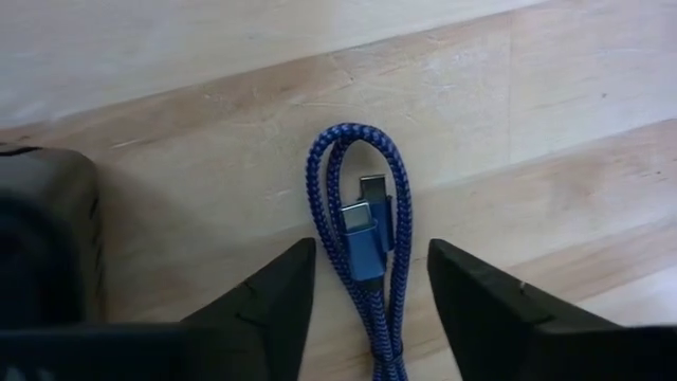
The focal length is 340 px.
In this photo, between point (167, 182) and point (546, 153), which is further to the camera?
point (546, 153)

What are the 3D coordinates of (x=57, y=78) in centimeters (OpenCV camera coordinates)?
(-6.1, -2.5, 7.2)

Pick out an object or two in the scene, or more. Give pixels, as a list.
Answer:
- blue cable (365, 254)

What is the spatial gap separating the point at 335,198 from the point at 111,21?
0.064 m

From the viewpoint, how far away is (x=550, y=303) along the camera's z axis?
65 mm

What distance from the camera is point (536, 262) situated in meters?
0.131

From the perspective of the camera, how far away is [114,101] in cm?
7.7

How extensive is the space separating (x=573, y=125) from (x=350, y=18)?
79 millimetres

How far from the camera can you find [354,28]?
0.266 feet

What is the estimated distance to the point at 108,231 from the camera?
0.292 ft

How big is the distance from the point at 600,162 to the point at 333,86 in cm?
9.7

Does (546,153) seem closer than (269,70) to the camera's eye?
No

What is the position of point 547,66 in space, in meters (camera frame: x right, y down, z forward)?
(0.058, -0.036, 0.096)

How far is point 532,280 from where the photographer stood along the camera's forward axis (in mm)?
135

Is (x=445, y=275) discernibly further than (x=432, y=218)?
No

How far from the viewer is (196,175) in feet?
0.288

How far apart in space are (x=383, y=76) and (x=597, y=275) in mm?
129

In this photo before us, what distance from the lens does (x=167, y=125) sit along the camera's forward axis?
81 millimetres
